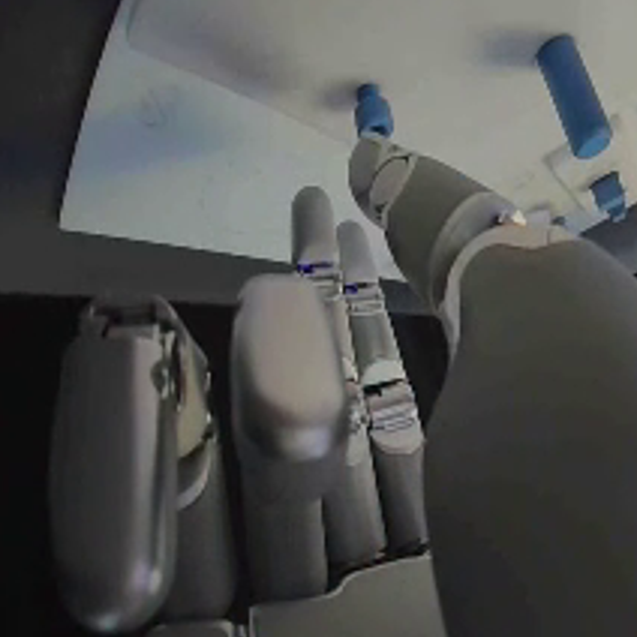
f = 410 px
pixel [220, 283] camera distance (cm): 29.0
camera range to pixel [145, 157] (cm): 17.0
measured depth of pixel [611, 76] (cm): 14.8
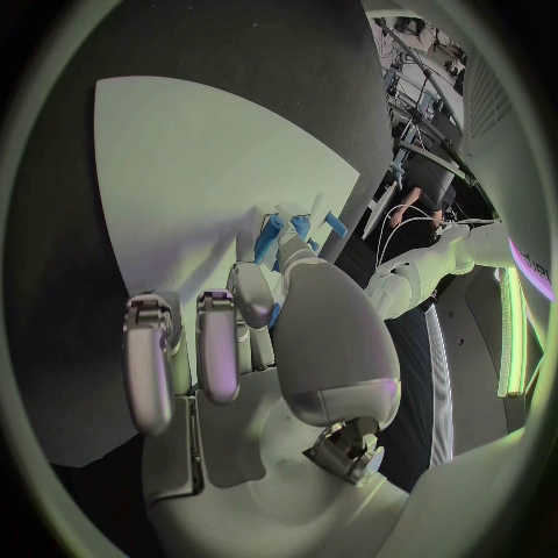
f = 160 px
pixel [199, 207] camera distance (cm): 9.4
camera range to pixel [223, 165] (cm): 8.9
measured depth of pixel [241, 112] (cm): 7.3
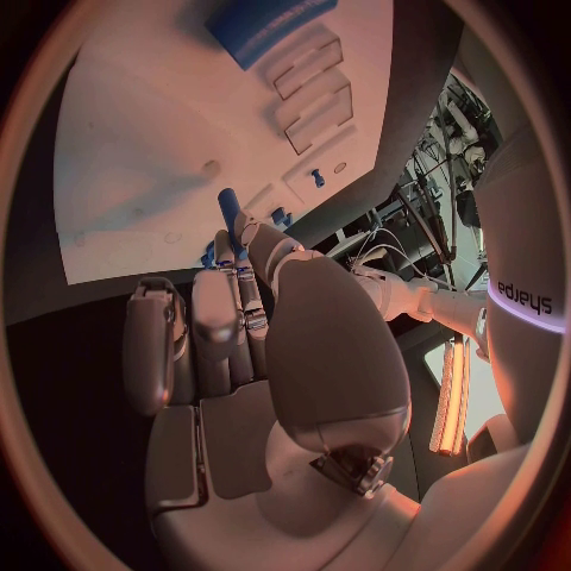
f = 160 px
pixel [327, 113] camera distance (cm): 11.0
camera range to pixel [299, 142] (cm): 12.8
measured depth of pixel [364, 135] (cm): 17.2
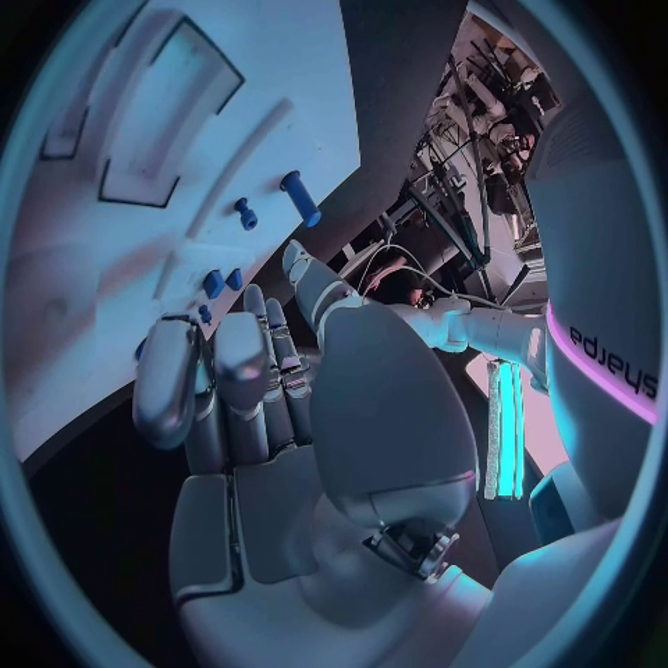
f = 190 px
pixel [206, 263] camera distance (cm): 16.0
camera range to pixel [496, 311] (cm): 33.5
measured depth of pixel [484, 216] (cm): 46.9
